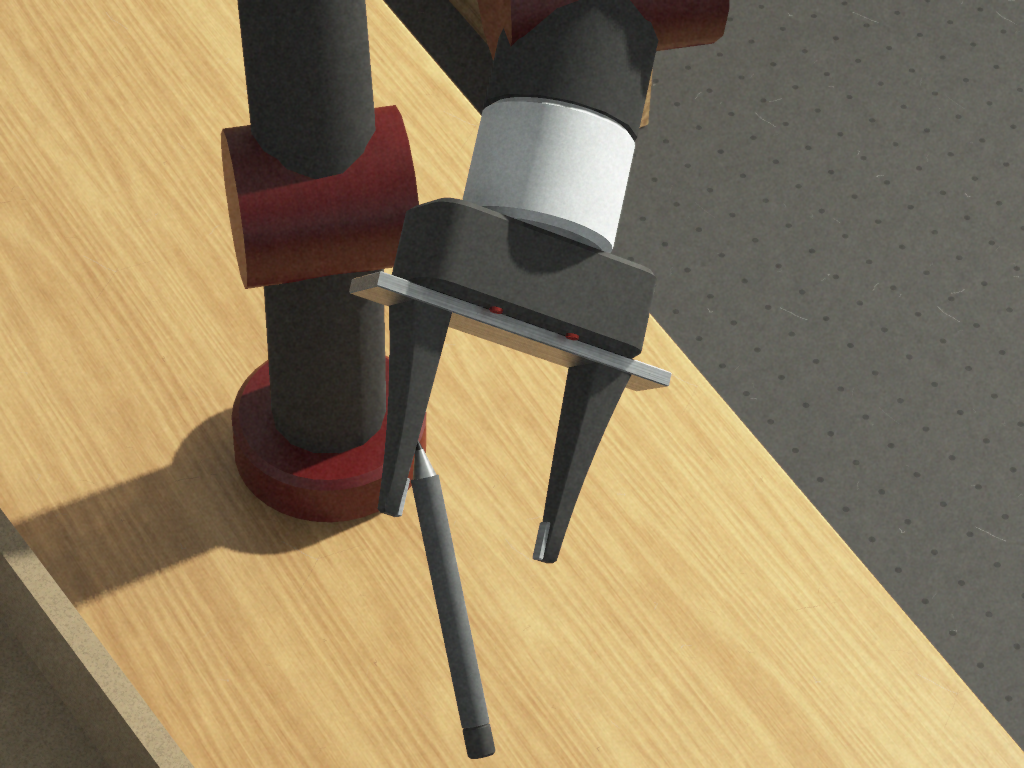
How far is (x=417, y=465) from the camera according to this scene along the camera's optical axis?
1.07 m

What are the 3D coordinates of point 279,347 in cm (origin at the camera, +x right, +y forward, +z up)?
(-11.9, 147.2, 1.9)

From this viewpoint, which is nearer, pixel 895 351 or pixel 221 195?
pixel 221 195

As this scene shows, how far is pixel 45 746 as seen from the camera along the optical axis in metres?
1.43

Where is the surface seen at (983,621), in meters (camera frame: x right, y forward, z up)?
(0.374, 2.274, -0.188)

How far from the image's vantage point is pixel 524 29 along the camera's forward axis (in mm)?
1094

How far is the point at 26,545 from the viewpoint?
1.43m

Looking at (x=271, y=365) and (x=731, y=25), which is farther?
(x=731, y=25)

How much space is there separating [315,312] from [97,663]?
206 millimetres

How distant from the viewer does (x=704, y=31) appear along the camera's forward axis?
111.8 cm

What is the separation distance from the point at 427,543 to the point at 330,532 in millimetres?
467

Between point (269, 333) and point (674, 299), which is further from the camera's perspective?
point (674, 299)

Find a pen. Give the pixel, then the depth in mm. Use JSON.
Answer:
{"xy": [451, 608], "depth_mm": 1066}

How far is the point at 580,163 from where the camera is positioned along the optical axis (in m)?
1.08

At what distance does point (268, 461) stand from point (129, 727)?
0.677ft

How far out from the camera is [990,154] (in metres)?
2.62

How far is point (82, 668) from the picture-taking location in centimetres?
138.5

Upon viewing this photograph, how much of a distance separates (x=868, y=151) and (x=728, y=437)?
1088mm
